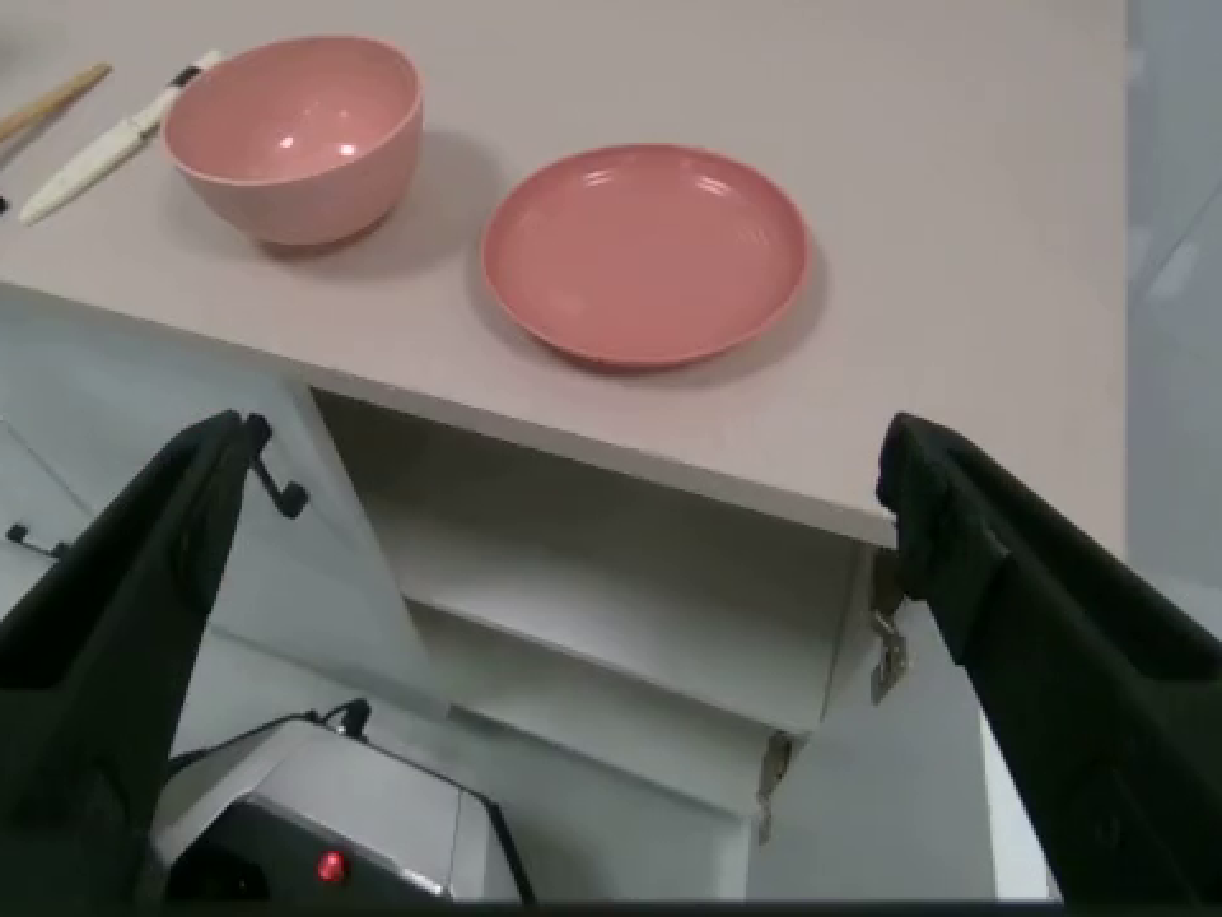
camera to the bowl at (294, 126) distance pls
In centimetres, please. 50.4 centimeters
What's the camera's distance to the pink plate, in centimetres? 45.6 centimeters
In the real world, how wide is the pink plate, in centimetres? 16.7 centimeters
How far apart, point to point, are the white knife at (136, 128) and the pink plate at (645, 240), in centimetres? 36.0 centimeters
How far into the scene is the white knife, counting from the camera, in centimetres? 56.0 centimeters
